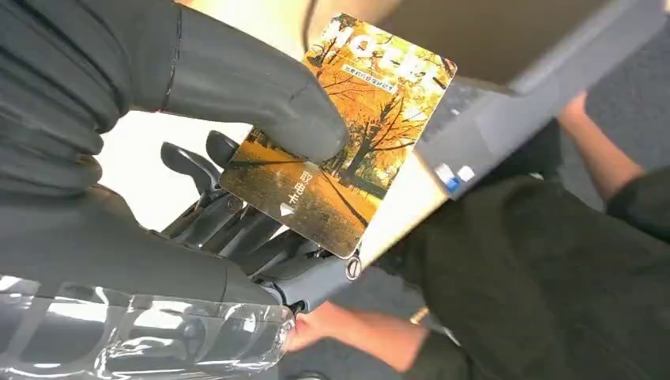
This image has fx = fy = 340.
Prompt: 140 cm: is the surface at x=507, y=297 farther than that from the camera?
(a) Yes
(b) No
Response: (b) No

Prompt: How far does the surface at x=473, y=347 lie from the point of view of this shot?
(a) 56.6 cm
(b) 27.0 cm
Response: (a) 56.6 cm

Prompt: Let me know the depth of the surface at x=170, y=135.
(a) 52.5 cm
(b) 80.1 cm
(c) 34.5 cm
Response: (c) 34.5 cm

